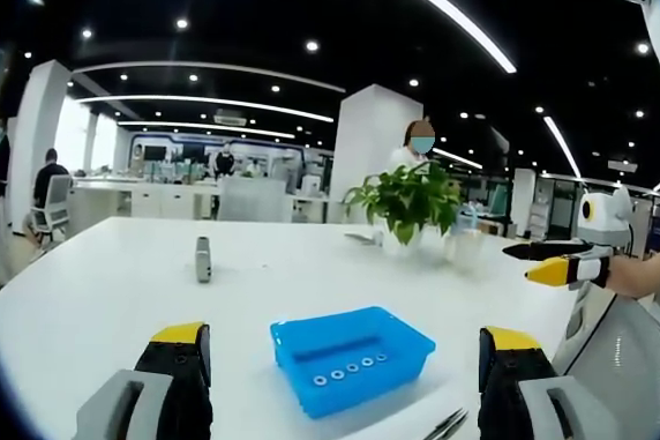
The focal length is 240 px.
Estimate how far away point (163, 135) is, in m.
4.41
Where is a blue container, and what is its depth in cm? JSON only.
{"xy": [345, 359], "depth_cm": 27.8}
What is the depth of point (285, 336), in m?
0.26
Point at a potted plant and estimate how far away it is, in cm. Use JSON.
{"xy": [417, 198], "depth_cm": 71.8}
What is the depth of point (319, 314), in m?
0.40
